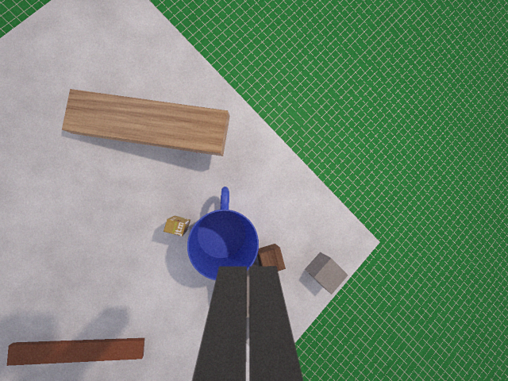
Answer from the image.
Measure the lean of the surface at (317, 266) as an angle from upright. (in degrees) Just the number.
1
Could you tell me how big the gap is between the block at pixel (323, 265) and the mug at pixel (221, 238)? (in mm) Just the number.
108
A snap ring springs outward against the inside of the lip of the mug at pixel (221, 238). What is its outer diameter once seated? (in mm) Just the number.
82
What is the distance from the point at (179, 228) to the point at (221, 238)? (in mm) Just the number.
81
